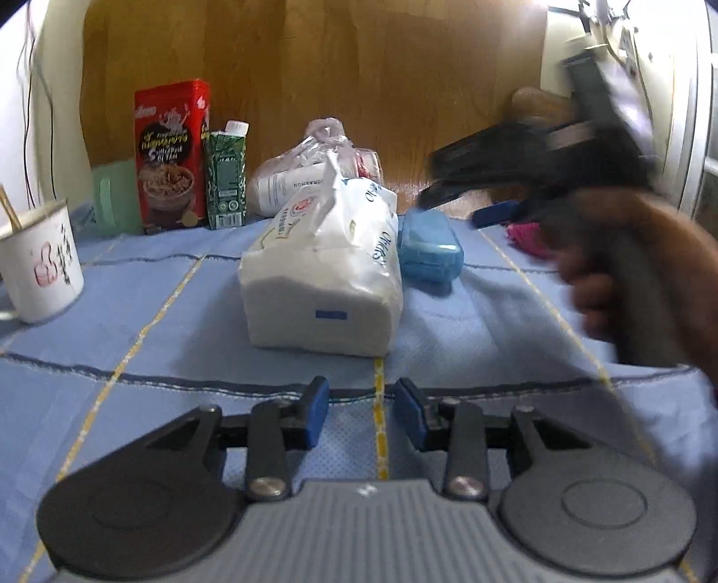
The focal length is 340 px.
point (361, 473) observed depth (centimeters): 12.4
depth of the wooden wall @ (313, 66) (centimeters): 40.4
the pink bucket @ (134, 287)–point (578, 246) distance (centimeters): Can't see any pink bucket.
